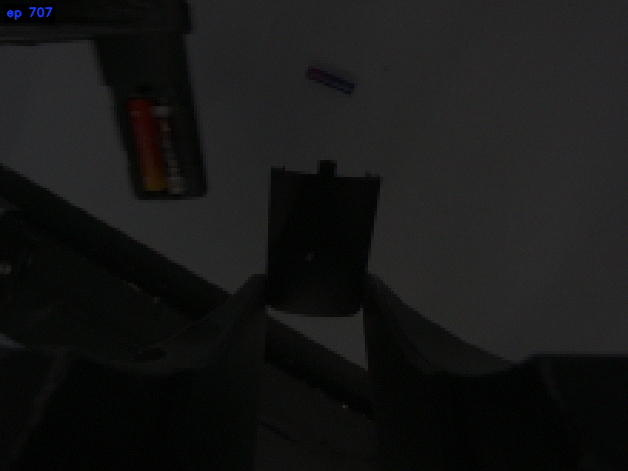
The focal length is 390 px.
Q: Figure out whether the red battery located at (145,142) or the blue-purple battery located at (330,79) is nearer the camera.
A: red battery
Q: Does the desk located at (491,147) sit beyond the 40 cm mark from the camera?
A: No
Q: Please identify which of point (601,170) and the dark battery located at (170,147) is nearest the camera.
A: dark battery located at (170,147)
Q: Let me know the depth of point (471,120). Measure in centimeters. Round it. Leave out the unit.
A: 33
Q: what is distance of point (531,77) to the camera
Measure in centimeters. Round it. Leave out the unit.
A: 32
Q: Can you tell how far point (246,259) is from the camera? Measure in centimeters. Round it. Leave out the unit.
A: 37
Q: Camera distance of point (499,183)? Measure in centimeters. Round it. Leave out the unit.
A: 33
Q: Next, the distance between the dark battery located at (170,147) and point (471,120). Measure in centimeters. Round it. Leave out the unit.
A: 26
